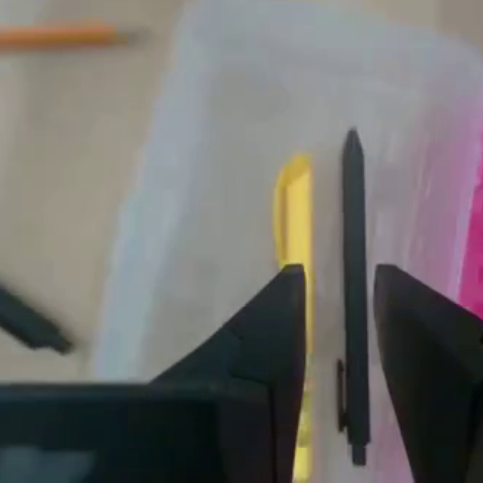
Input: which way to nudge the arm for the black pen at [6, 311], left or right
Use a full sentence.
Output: To bring the tool in line with the black pen at [6, 311], nudge it left.
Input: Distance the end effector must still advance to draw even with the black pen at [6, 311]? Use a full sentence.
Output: The black pen at [6, 311] lies ahead of the gripper tips, along the gripper axis, by 7.3cm.
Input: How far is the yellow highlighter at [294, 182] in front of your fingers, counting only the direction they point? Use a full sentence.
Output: The gripper's remaining advance to be level with the yellow highlighter at [294, 182] is 11.4cm.
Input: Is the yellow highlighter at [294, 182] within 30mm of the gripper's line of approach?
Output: yes
